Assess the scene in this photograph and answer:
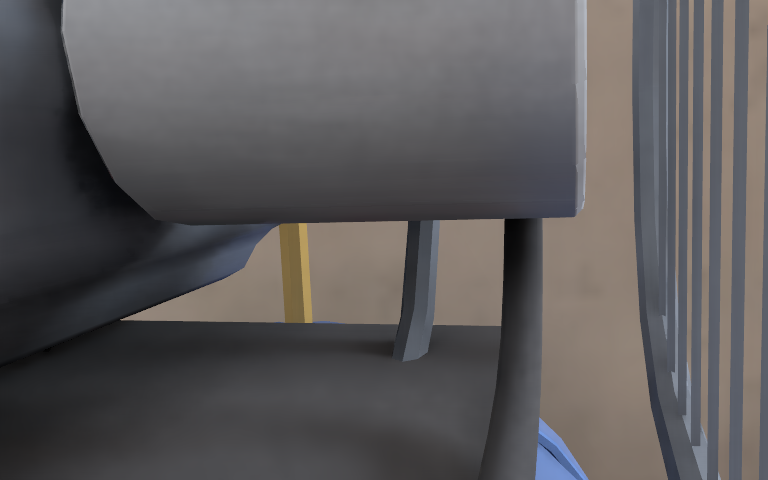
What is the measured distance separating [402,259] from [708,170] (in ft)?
1.30

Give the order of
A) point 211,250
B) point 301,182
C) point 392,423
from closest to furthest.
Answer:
point 301,182 < point 392,423 < point 211,250

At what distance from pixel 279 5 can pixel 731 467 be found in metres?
0.12

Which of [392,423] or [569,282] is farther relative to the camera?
[569,282]

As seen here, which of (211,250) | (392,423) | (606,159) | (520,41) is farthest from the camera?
(606,159)

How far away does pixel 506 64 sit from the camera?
0.13 meters

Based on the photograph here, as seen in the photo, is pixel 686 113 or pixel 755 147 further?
pixel 755 147

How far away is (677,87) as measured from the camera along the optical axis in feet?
2.86

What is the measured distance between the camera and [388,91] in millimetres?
134

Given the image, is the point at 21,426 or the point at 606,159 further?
the point at 606,159

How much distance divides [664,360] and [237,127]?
0.14 m

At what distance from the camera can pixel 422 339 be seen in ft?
0.77

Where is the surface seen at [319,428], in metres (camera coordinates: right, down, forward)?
(-0.016, 0.046, 0.174)

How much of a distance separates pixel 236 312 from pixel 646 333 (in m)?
0.72

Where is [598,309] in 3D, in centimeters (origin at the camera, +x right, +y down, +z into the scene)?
(27.3, 8.8, 90.4)

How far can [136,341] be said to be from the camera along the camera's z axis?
268mm

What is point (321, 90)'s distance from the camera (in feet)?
0.45

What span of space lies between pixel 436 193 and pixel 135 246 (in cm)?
9.4

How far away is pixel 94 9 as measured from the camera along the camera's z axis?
0.471 ft

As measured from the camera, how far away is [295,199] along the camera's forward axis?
0.526ft

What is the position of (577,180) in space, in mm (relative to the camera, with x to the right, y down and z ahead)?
(39, -12, 142)

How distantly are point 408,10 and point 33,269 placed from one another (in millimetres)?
101

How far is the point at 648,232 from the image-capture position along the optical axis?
0.24 metres
